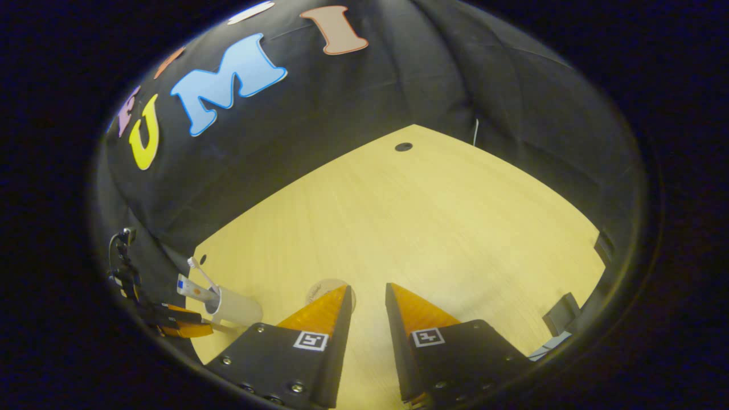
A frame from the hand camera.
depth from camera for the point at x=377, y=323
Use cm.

19.7 cm

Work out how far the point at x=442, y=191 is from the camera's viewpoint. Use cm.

32.7 cm

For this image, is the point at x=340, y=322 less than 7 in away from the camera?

yes

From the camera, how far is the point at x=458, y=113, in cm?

50.4 cm

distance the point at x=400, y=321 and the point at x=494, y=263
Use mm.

185 mm

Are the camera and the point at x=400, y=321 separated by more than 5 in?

no

